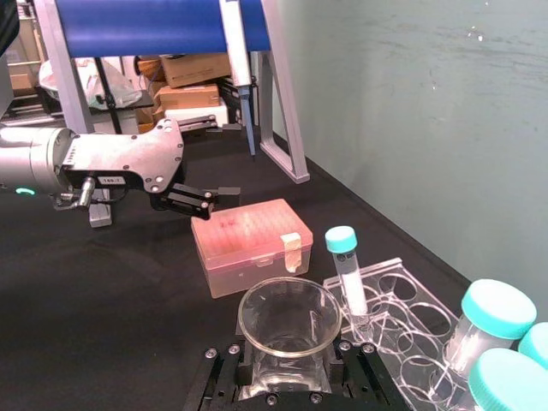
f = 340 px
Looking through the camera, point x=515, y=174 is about 65cm away.
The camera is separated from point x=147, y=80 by 211cm.
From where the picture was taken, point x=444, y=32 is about 71cm away.
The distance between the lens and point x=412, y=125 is 85cm.
